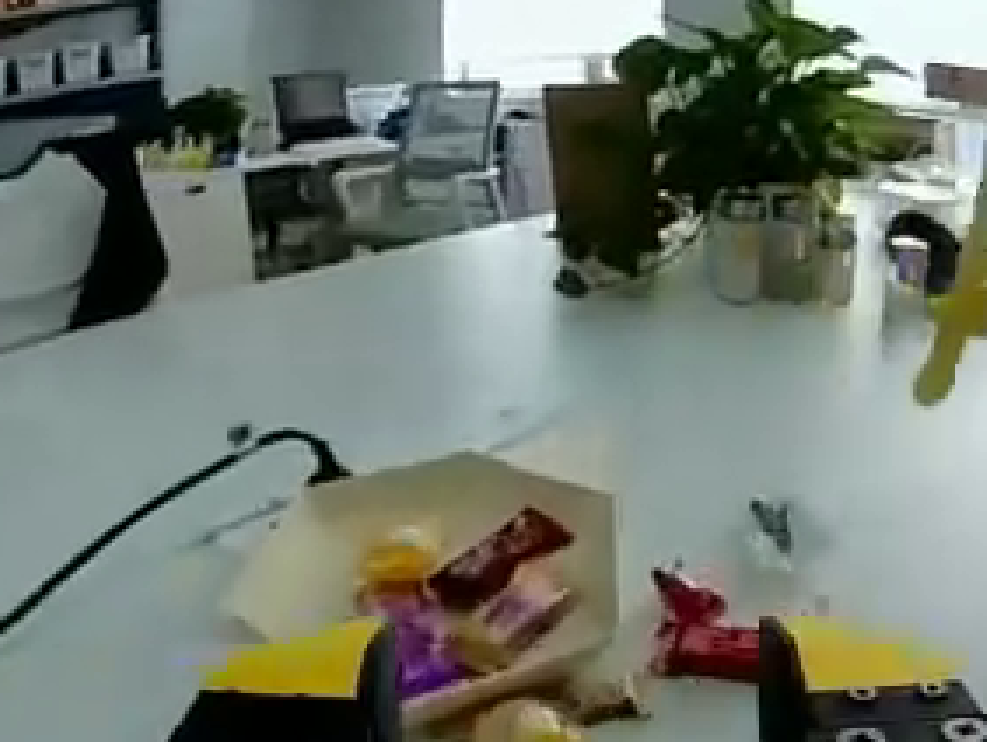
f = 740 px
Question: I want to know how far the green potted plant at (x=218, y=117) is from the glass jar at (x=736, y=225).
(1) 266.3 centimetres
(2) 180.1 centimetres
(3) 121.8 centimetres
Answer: 1

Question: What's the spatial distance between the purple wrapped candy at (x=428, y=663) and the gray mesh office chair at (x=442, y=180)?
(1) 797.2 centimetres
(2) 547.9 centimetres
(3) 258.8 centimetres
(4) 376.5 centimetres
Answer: 3

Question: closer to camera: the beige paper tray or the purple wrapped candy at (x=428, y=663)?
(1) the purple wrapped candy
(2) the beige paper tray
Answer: 1

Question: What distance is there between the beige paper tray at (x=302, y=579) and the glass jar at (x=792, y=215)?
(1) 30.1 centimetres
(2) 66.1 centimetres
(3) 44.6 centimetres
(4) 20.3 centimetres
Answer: 2

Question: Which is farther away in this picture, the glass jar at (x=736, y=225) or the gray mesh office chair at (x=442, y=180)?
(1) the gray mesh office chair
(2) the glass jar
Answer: 1

